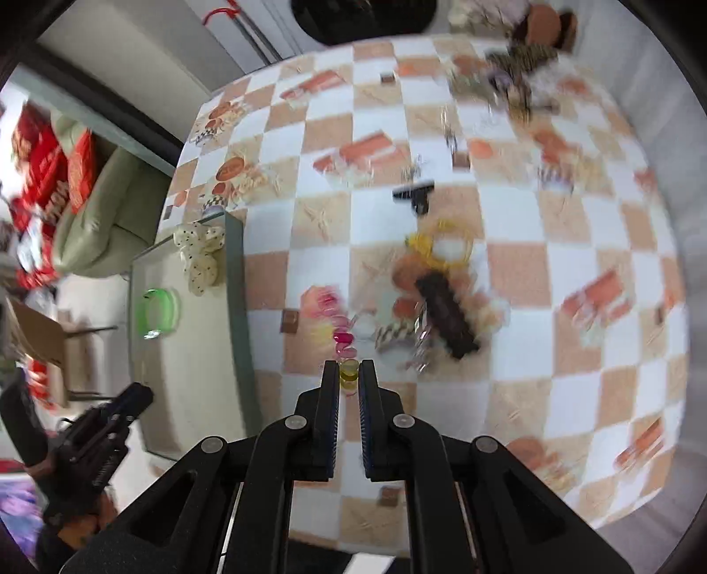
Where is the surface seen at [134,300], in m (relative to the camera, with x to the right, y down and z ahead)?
(-0.323, -0.003, 0.323)

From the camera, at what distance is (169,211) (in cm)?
35.9

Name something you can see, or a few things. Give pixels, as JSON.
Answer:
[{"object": "pink-and-yellow bead bracelet", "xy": [344, 348]}]

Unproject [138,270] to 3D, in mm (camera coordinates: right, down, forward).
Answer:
(-326, -49, 334)

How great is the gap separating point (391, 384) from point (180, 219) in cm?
37.5

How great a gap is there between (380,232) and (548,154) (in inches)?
9.04

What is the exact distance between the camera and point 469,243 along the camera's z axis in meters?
0.232

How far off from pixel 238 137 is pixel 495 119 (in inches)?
14.21

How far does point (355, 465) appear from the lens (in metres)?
0.230

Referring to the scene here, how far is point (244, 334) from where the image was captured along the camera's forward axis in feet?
0.896

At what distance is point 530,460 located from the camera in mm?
183

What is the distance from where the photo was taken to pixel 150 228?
2.975ft

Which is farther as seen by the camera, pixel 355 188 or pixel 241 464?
pixel 355 188

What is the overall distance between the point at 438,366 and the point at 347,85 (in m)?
0.382

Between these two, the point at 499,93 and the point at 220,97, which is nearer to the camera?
the point at 499,93

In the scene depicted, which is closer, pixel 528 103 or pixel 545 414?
pixel 545 414

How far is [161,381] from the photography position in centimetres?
30.6

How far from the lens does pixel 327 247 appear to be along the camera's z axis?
0.270 metres
